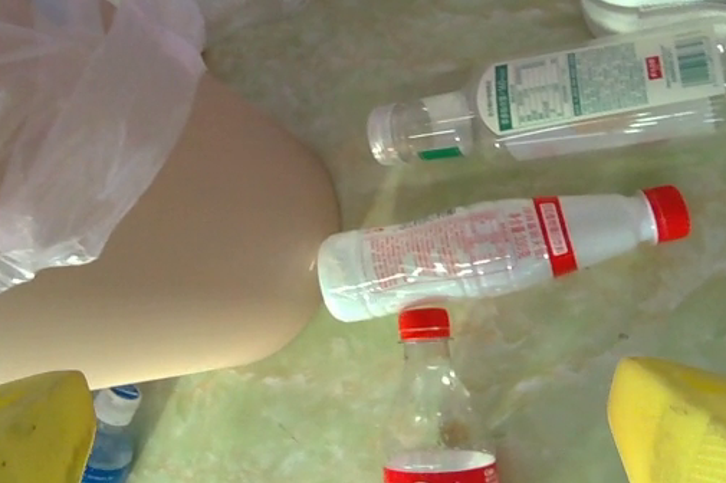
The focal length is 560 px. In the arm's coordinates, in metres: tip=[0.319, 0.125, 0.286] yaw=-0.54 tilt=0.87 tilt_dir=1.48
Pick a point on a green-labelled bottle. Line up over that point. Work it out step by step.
Green-labelled bottle: pixel (593, 94)
Where the gripper would land: (564, 368)
Offset right in the picture: about 0.041 m
Offset up in the picture: about 0.135 m
Picture right, in the arm's axes = (cos(yaw), sin(yaw)) = (cos(-0.54), sin(-0.54)) = (0.858, -0.514)
Picture up, in the arm's axes = (-sin(yaw), cos(yaw)) = (0.514, 0.858)
Move = offset right * picture right + offset up * picture up = 0.041 * (0.858, -0.514) + 0.135 * (0.514, 0.858) = (0.105, 0.095) m
New position = tip + move = (0.319, 0.125) + (0.105, 0.095) = (0.424, 0.220) m
Distance to move = sqrt(0.105^2 + 0.095^2) = 0.142 m
Already lined up (within 0.02 m)? 0.142 >= 0.02, so no
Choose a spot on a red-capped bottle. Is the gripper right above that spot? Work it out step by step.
Red-capped bottle: pixel (492, 245)
Where the gripper would land: (564, 368)
Offset right in the picture: about -0.022 m
Offset up in the picture: about 0.065 m
Picture right, in the arm's axes = (cos(yaw), sin(yaw)) = (cos(-0.54), sin(-0.54)) = (0.858, -0.514)
Picture up, in the arm's axes = (-sin(yaw), cos(yaw)) = (0.514, 0.858)
Move = offset right * picture right + offset up * picture up = -0.022 * (0.858, -0.514) + 0.065 * (0.514, 0.858) = (0.015, 0.067) m
New position = tip + move = (0.319, 0.125) + (0.015, 0.067) = (0.334, 0.192) m
Distance to move = sqrt(0.015^2 + 0.067^2) = 0.069 m
Lined up (within 0.02 m)? 0.069 >= 0.02, so no
